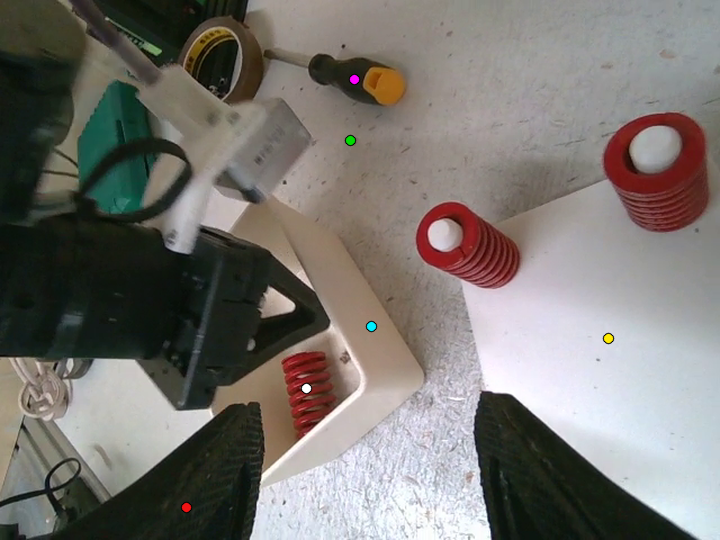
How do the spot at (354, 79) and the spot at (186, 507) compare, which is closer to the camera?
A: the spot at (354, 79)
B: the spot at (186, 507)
B
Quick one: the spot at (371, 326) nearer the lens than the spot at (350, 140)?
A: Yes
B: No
A
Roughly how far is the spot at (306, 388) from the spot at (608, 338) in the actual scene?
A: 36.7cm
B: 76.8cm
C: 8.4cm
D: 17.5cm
D
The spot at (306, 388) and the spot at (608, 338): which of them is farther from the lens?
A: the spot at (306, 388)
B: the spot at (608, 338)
A
